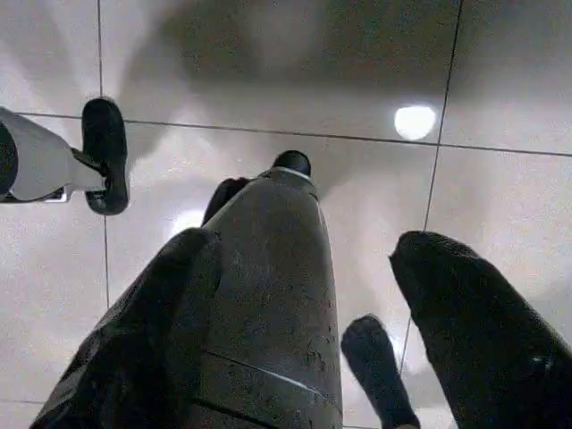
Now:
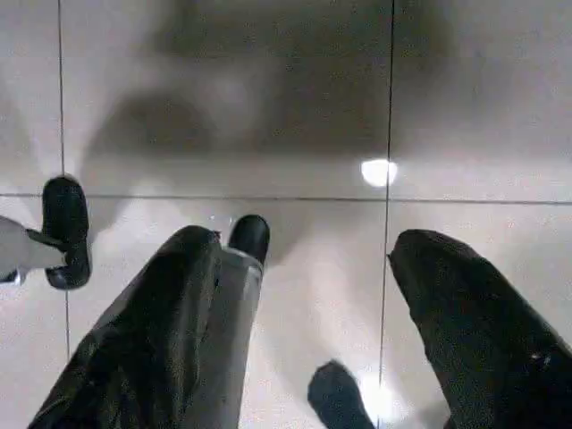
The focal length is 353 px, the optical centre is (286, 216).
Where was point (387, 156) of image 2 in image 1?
[444, 99]
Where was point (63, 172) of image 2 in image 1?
[101, 94]
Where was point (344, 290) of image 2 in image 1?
[382, 235]
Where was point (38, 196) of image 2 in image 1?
[78, 117]
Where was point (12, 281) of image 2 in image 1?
[59, 198]
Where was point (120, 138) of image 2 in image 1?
[161, 60]
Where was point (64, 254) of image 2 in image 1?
[104, 178]
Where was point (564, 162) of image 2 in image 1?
out of view
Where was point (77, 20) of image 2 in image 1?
out of view
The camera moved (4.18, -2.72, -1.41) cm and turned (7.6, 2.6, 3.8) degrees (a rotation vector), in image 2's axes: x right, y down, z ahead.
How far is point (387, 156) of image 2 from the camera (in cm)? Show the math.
Match in image 1: (444, 99)
Lens distortion: small
With the camera's turn undone = (444, 99) rotated by (-7.6, -2.6, -3.8) degrees = (414, 142)
Disparity in x = 414 - 387 = 27 px
Pixels from centre = 414 - 286 = 128 px
Depth = (focal length * move right - pixels from centre * move ahead) / disparity = (353 * 4.18 - 128 * (-1.41)) / 27 = (1475.54 - (-180.48)) / 27 = 1656.02 / 27 = 61.3 cm
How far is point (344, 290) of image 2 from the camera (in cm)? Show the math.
Match in image 1: (382, 235)
Lens distortion: small
With the camera's turn undone = (382, 235) rotated by (-7.6, -2.6, -3.8) degrees = (369, 276)
Disparity in x = 369 - 344 = 25 px
Pixels from centre = 369 - 286 = 83 px
Depth = (focal length * move right - pixels from centre * move ahead) / disparity = (353 * 4.18 - 83 * (-1.41)) / 25 = (1475.54 - (-117.03)) / 25 = 1592.57 / 25 = 63.7 cm
